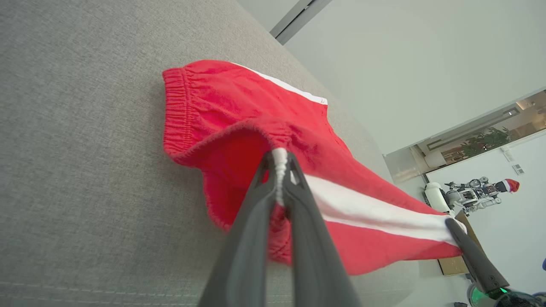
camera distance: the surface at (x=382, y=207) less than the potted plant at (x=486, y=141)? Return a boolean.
true
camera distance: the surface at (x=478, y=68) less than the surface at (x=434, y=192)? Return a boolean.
true
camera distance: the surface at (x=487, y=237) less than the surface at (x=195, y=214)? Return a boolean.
false
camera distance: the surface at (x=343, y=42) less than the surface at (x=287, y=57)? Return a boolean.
false
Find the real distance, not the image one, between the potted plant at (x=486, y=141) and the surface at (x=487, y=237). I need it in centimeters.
148.2 centimetres
